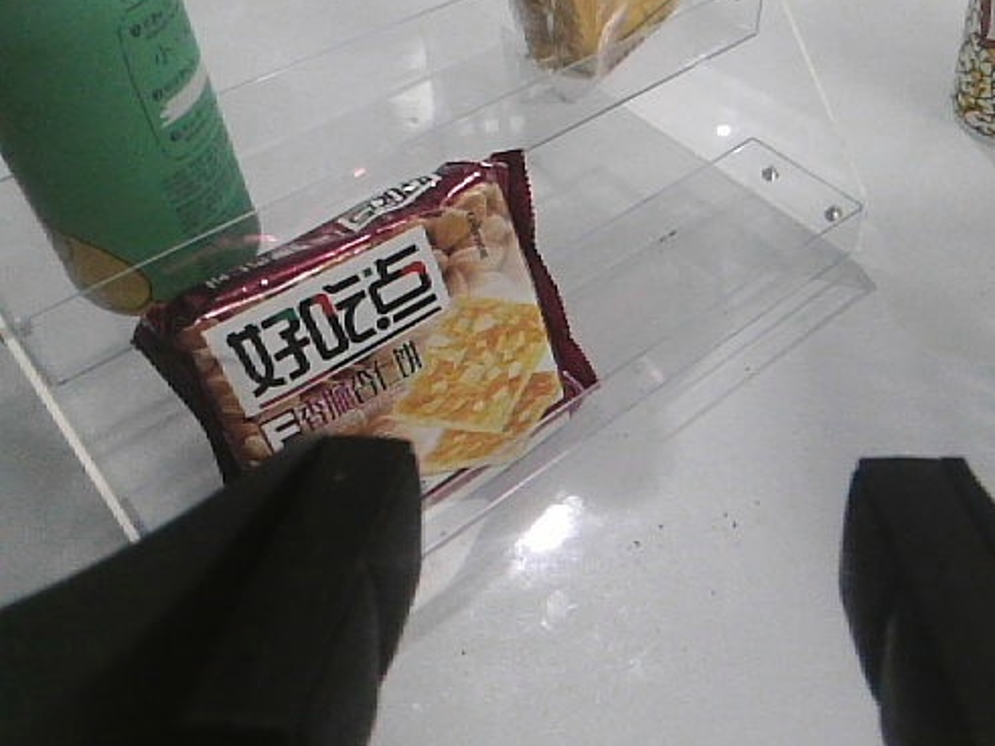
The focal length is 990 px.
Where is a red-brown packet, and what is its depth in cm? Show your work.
Location: (410, 321)
Edges: (211, 443), (550, 273)
Apparent size = √((550 − 211)² + (443 − 273)²) = 379 px
True size ≈ 13.8 cm
Depth = focal length × true size ÷ apparent size = 990 × 13.8 ÷ 379 = 36.0 cm
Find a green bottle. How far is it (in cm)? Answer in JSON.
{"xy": [112, 136], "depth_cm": 29.9}
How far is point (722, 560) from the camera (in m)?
0.395
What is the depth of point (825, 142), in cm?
58.5
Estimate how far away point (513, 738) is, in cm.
34.8
